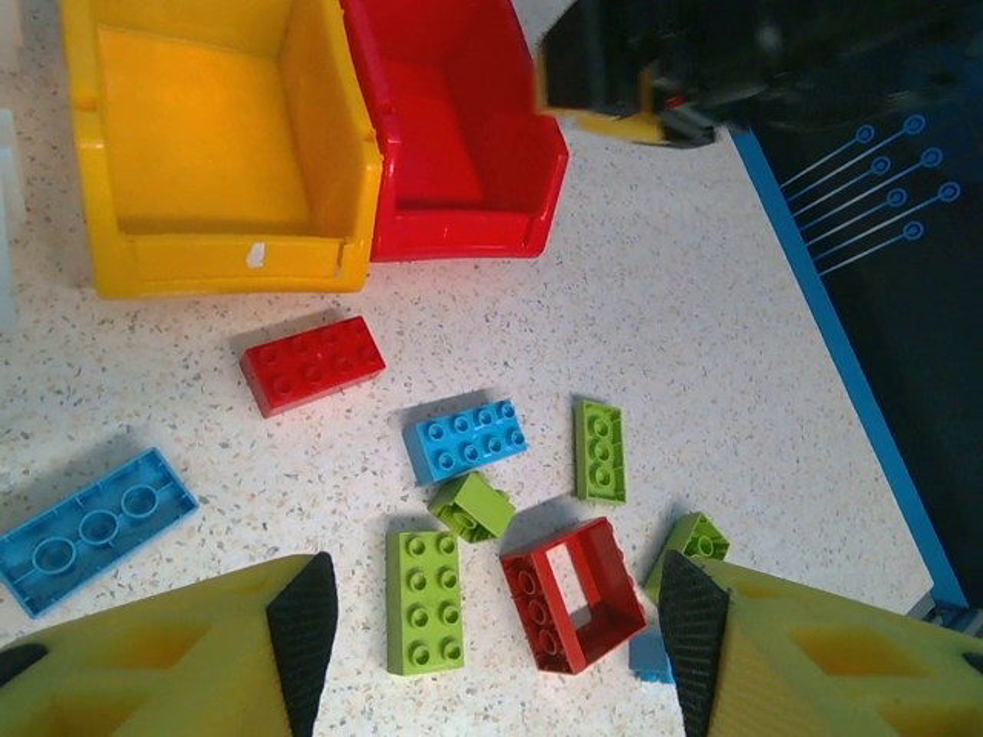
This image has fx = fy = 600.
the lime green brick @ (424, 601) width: 36 millimeters
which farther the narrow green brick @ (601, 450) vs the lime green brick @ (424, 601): the narrow green brick
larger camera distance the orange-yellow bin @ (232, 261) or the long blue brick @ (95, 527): the orange-yellow bin
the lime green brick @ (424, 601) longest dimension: 63 millimeters
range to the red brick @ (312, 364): 293 millimeters
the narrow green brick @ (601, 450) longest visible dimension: 64 millimeters
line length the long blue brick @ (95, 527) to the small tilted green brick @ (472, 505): 160 millimeters
